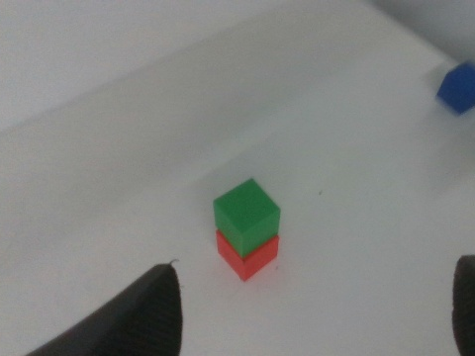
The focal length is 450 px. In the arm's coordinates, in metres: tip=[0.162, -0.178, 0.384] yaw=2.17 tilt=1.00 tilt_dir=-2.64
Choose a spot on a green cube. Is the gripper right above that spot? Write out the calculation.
Green cube: at (246, 210)
Spot straight below the gripper: below the picture
Offset right in the picture ≈ -0.023 m
Offset up in the picture ≈ 0.186 m
Picture right, in the arm's axes = (cos(yaw), sin(yaw)) = (cos(2.17), sin(2.17)) = (-0.564, 0.826)
Picture up, in the arm's axes = (-sin(yaw), cos(yaw)) = (-0.826, -0.564)
Move = offset right × picture right + offset up × picture up = -0.023 × (-0.564, 0.826) + 0.186 × (-0.826, -0.564) = (-0.141, -0.124) m
New position = tip + move = (0.162, -0.178) + (-0.141, -0.124) = (0.021, -0.302) m
Distance to move = √((-0.141)² + (-0.124)²) = 0.188 m
Lined up (within 0.02 m)? 0.188 ≥ 0.02, so no
